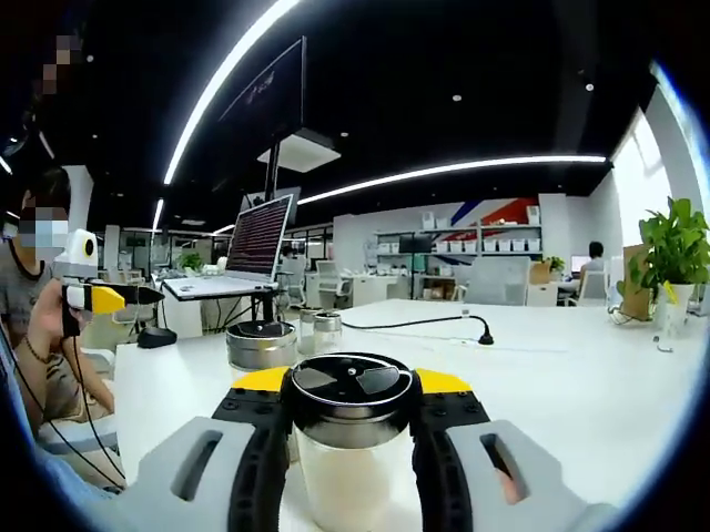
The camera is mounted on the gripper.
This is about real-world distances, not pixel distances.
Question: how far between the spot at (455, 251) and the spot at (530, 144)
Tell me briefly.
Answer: About 2.91 metres.

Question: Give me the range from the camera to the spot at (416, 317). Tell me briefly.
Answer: Roughly 0.77 metres.

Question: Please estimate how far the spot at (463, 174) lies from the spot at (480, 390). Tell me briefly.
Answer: Straight line: 4.79 metres.

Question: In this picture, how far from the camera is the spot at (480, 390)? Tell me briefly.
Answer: Approximately 0.26 metres.

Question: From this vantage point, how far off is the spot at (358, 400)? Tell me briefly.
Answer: Approximately 0.08 metres.

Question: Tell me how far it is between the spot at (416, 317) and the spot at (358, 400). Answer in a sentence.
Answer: They're about 0.74 metres apart.

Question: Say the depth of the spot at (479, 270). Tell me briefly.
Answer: Depth: 1.45 metres.

